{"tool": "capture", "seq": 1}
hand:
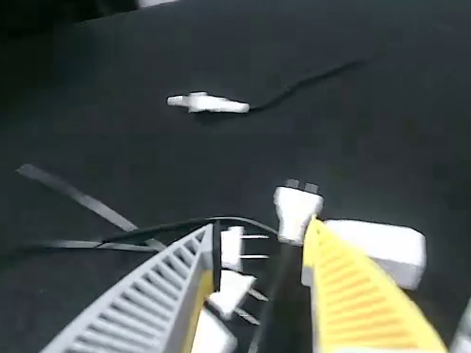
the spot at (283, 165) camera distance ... 0.30 m
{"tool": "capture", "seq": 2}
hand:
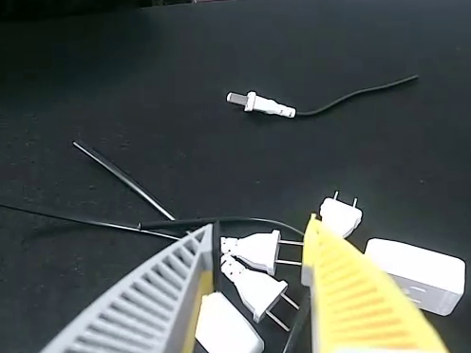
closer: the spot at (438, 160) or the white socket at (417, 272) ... The white socket at (417, 272)
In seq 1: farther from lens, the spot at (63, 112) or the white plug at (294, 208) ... The spot at (63, 112)
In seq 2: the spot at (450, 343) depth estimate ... 0.23 m
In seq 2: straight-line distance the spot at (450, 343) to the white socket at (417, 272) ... 0.04 m
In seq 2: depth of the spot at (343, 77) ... 0.38 m
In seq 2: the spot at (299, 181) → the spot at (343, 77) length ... 0.13 m
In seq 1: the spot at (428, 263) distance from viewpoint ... 0.25 m
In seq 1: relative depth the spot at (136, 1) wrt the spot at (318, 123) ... 1.24 m
